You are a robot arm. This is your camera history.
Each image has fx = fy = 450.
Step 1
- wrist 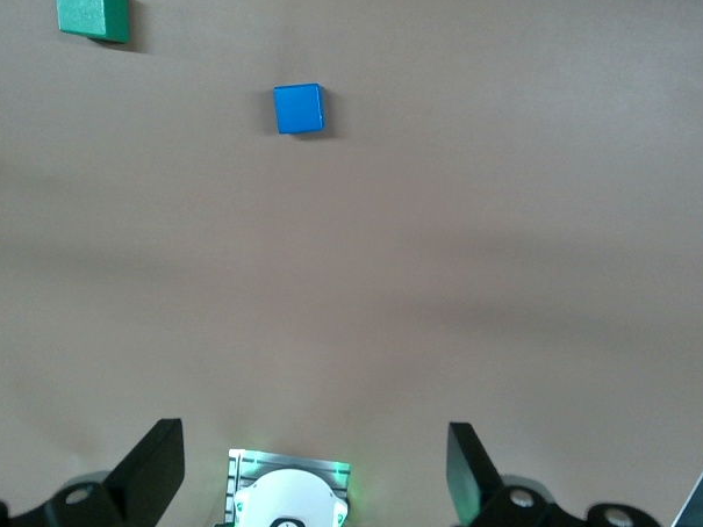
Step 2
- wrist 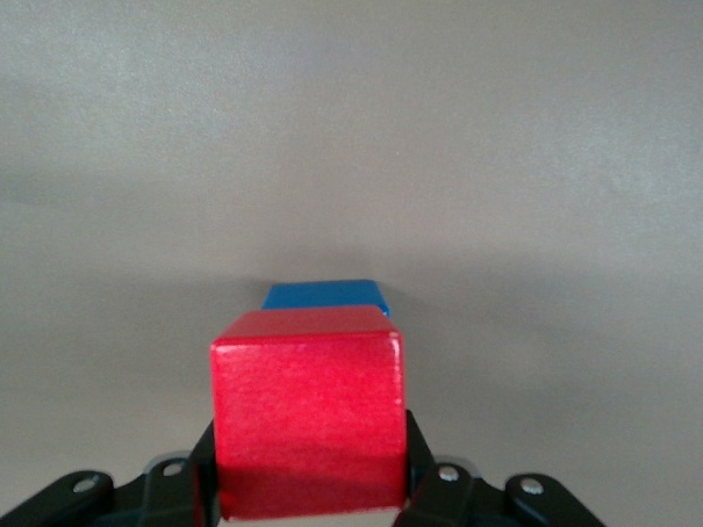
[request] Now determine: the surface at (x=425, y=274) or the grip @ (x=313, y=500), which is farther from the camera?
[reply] the surface at (x=425, y=274)
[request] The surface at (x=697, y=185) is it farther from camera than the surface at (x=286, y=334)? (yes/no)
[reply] yes
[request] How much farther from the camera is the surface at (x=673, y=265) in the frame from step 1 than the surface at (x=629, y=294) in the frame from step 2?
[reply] 38.6 centimetres
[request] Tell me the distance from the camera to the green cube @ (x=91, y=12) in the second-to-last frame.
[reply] 45.9 centimetres
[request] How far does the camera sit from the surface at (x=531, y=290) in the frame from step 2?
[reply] 22.0 centimetres
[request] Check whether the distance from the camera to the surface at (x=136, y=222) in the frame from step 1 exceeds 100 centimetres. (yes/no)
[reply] no
